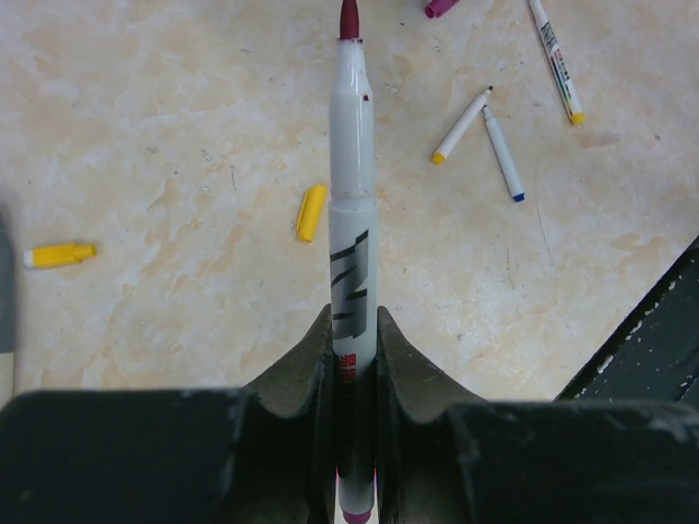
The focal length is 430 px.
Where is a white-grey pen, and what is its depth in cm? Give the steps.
Pixel: (508, 168)
Edges: (485, 106), (520, 200)
Apparent size = √((520 − 485)² + (200 − 106)²) = 100 px
Actual size ≈ 8.3 cm
Distance = focal length × actual size / apparent size = 430 × 8.3 / 100 = 35.7 cm
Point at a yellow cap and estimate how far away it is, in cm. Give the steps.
Pixel: (314, 199)
Edges: (302, 239), (318, 186)
Apparent size = √((318 − 302)² + (239 − 186)²) = 55 px
Actual size ≈ 4.1 cm
Distance = focal length × actual size / apparent size = 430 × 4.1 / 55 = 32.1 cm
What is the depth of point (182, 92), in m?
0.317
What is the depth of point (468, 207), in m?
0.338
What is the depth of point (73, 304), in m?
0.281
